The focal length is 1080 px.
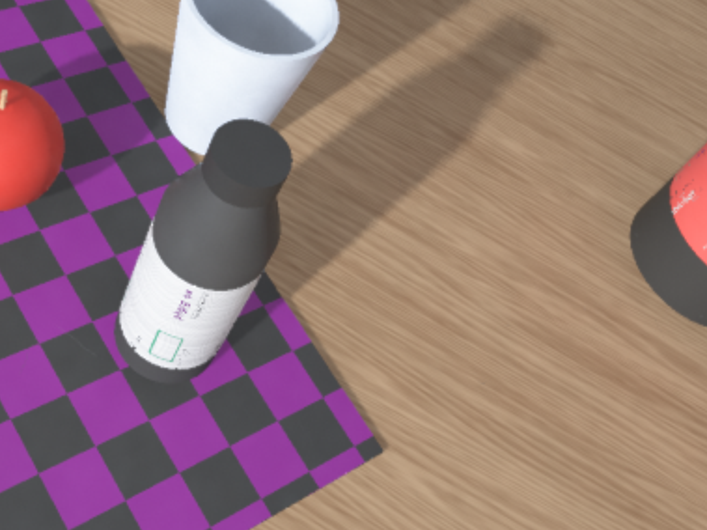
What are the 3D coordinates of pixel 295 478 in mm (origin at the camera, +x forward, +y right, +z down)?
(473, -25, 92)

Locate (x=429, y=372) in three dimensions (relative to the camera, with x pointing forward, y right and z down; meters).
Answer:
(0.530, 0.037, 0.052)

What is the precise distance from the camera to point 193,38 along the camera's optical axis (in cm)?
48.0

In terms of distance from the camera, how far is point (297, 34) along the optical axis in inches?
20.84

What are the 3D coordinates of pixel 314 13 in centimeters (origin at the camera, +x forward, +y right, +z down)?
(51.6, -1.9, -12.1)

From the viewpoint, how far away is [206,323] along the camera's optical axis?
430 millimetres

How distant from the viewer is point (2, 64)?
530 millimetres

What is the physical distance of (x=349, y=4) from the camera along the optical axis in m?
0.647

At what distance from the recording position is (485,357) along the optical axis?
21.53 inches

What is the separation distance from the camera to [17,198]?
1.516 feet

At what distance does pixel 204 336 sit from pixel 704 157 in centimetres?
29.1

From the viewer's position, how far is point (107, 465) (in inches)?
17.53

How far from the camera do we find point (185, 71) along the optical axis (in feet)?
1.645

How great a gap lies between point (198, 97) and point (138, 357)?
0.424 ft
